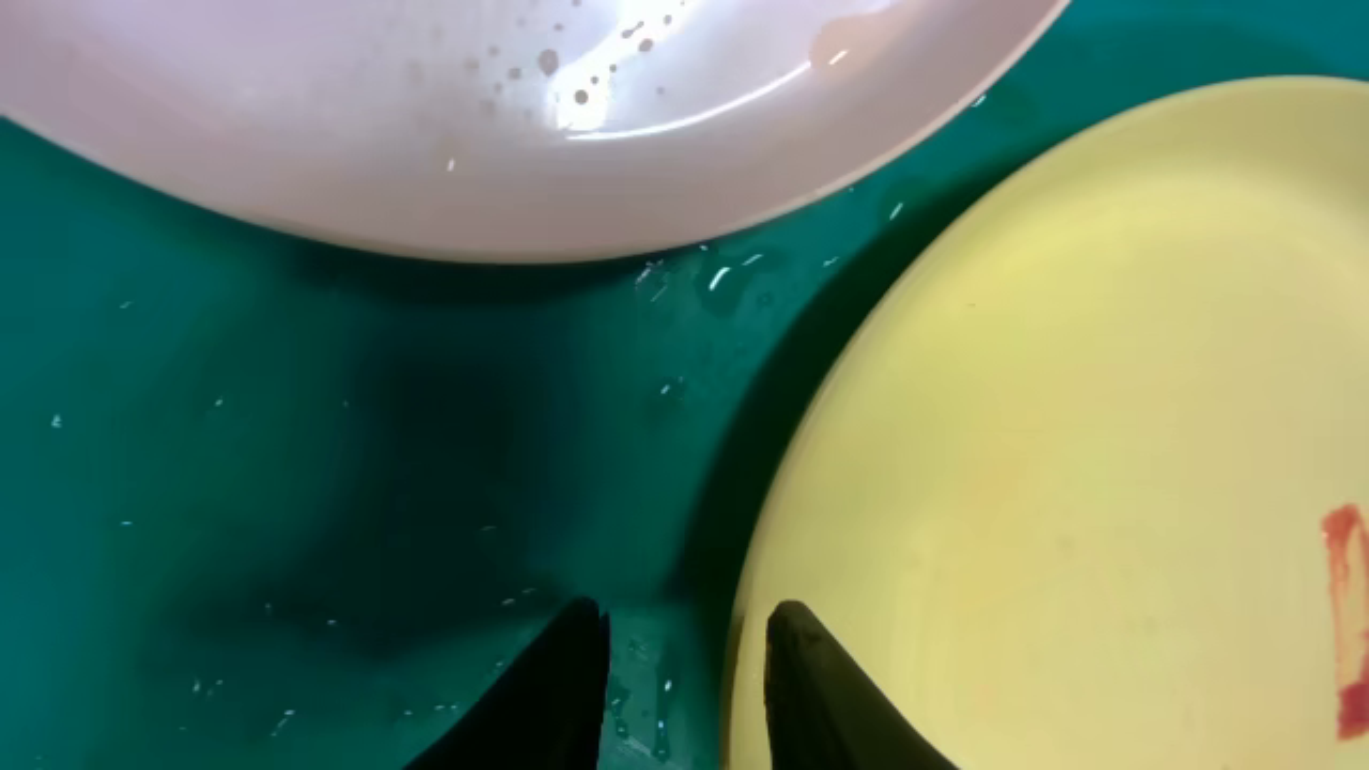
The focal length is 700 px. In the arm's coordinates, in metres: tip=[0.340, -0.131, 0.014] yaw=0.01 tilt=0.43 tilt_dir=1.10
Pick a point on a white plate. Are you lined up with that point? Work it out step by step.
White plate: pixel (458, 129)
Going straight down, the gripper lands at: (659, 586)
Error right in the image ≈ -0.029 m
Error up in the image ≈ 0.069 m
Image right, in the arm's axes = (cos(yaw), sin(yaw)) = (cos(0.01), sin(0.01)) = (1.000, 0.010)
Image up, in the arm's axes = (-sin(yaw), cos(yaw)) = (-0.010, 1.000)
Move = error right · image right + error up · image up = -0.029 · (1.000, 0.010) + 0.069 · (-0.010, 1.000) = (-0.030, 0.069) m
New position = tip + move = (0.340, -0.131) + (-0.030, 0.069) = (0.310, -0.062) m
Distance to move = √((-0.030)² + 0.069²) = 0.075 m
Lined up (within 0.02 m)? 0.075 ≥ 0.02, so no
